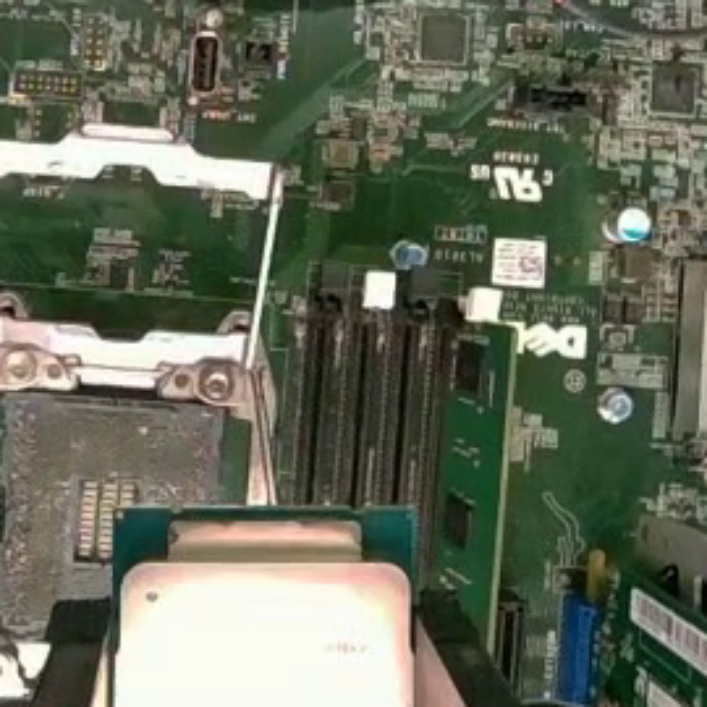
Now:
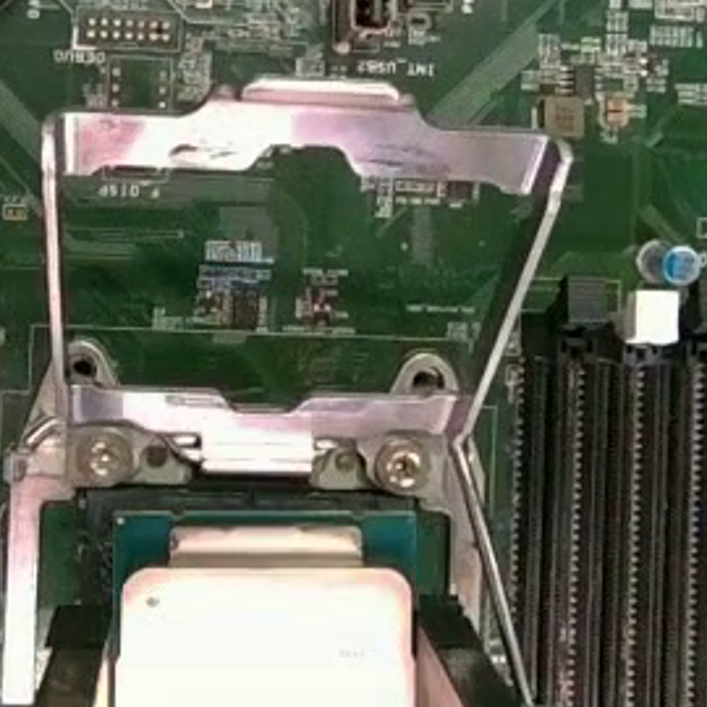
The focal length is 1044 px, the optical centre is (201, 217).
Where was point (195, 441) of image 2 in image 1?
[77, 361]
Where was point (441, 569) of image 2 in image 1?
[242, 457]
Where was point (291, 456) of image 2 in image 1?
[142, 374]
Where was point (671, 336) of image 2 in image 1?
[390, 303]
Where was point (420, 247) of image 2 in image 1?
[240, 238]
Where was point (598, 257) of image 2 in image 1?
[364, 250]
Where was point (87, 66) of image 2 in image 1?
[19, 108]
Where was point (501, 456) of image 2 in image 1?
[290, 384]
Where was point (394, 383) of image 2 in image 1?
[216, 329]
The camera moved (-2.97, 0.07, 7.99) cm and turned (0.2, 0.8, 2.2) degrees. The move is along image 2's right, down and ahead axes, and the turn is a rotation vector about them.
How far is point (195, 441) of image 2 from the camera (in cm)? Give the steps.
Match in image 1: (77, 361)
Lens distortion: small
Corrected for the turn = (77, 361) rotated by (-0.2, -0.8, -2.2) degrees = (68, 370)
Parallax in x = 68 - 195 = -127 px
Pixels from centre = 68 - 201 = -133 px
Depth = (focal length * move right - pixels from centre * move ahead) / parallax = (1044 * (-2.97) - (-133) * 7.99) / (-127) = (-3100.68 - (-1062.67)) / (-127) = -2038.01 / (-127) = 16.0 cm
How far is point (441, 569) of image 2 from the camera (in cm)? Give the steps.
Match in image 1: (242, 457)
Lens distortion: small
Corrected for the turn = (242, 457) rotated by (-0.2, -0.8, -2.2) degrees = (237, 459)
Parallax in x = 237 - 441 = -204 px
Pixels from centre = 237 - 201 = 36 px
Depth = (focal length * move right - pixels from centre * move ahead) / parallax = (1044 * (-2.97) - 36 * 7.99) / (-204) = (-3100.68 - 287.64) / (-204) = -3388.32 / (-204) = 16.6 cm
